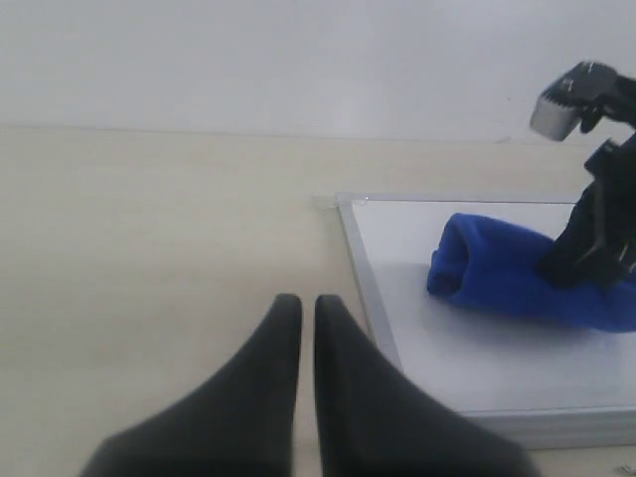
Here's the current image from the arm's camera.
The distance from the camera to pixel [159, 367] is 13.4 inches.
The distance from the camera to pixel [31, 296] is 15.2 inches.
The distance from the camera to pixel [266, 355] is 3.4 inches.
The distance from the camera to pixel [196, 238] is 18.1 inches.
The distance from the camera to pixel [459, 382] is 13.0 inches.
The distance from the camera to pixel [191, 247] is 17.7 inches.
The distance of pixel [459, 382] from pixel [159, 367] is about 8.1 inches.
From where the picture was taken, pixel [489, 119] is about 27.4 inches away.
